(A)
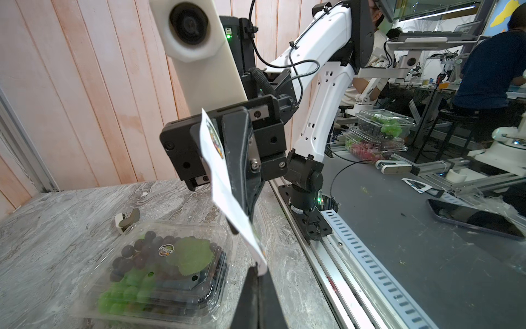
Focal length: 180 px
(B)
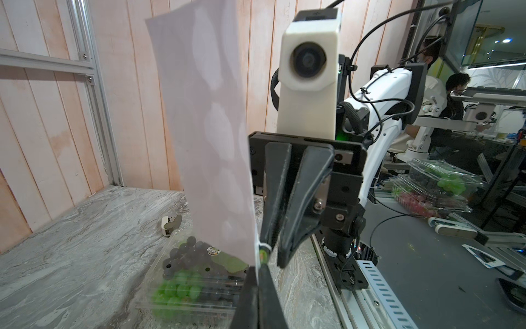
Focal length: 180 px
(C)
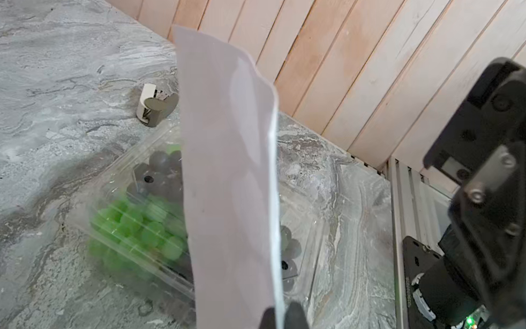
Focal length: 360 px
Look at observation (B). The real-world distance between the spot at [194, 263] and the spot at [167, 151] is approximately 50.1 centimeters.
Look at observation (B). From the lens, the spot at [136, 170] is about 73.2 centimeters away.
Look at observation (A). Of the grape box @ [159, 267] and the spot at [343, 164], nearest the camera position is the grape box @ [159, 267].
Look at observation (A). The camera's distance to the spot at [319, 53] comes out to 31.4 centimeters.
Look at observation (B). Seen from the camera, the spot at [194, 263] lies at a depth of 32.2 centimeters.
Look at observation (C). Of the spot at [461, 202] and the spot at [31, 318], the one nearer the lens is the spot at [461, 202].
